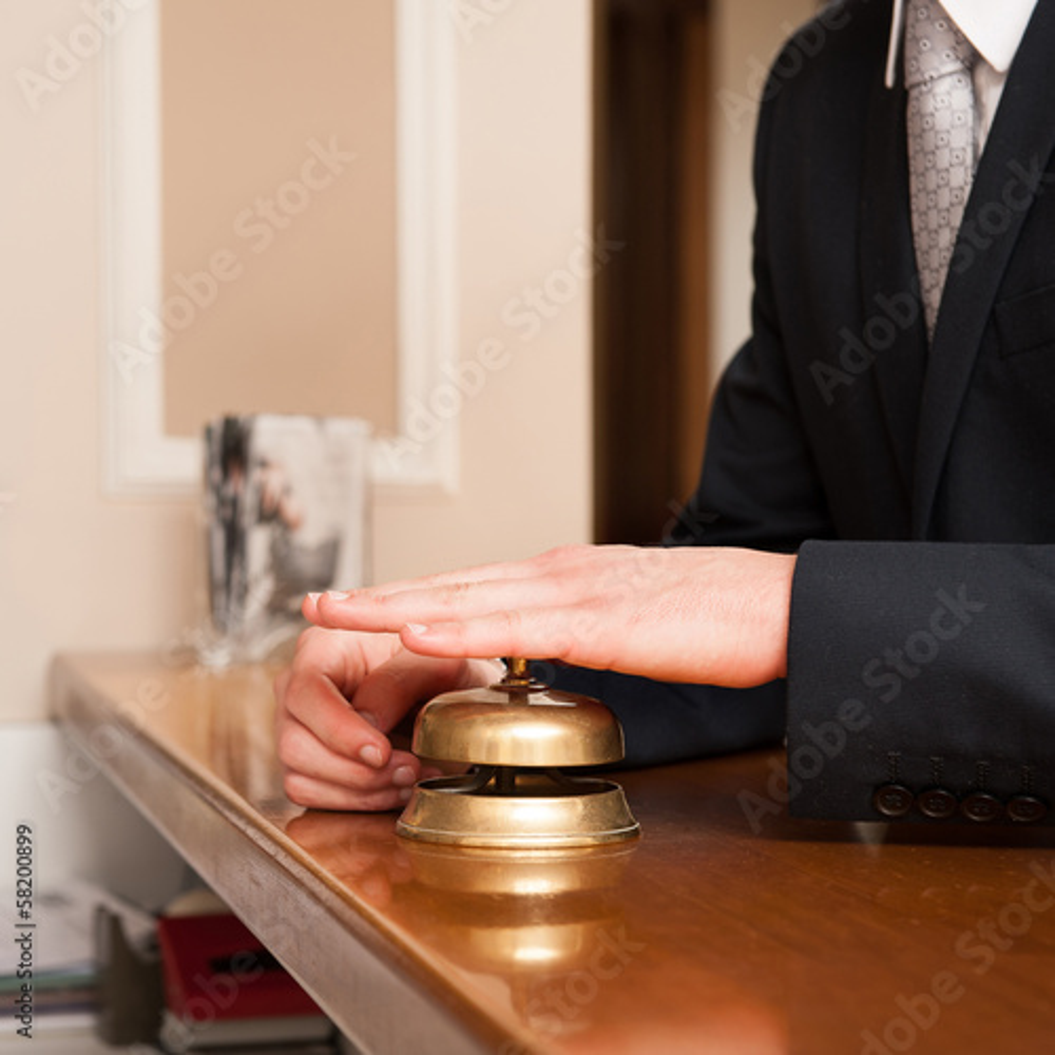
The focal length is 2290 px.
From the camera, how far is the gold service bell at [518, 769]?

The gold service bell at [518, 769] sits about 33.1 in away.

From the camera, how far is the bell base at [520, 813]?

The bell base at [520, 813] sits about 31.5 in away.

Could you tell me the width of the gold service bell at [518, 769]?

About 2.9 in, judging by the image.

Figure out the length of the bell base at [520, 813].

Roughly 3.2 in at its longest.

